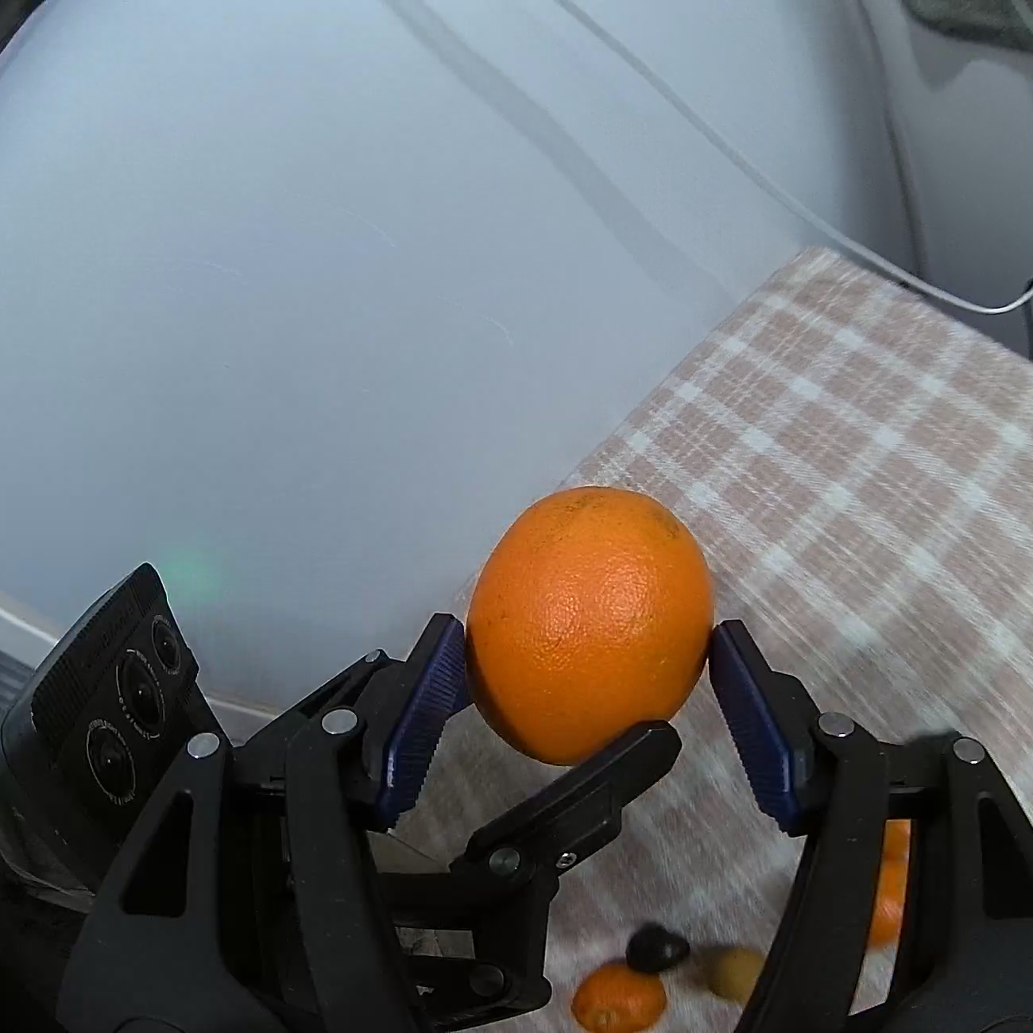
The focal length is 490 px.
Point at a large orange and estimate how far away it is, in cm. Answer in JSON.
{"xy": [589, 611], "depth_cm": 10.5}
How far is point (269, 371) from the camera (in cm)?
15.8
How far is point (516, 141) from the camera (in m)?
0.152
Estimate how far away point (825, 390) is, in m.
0.192
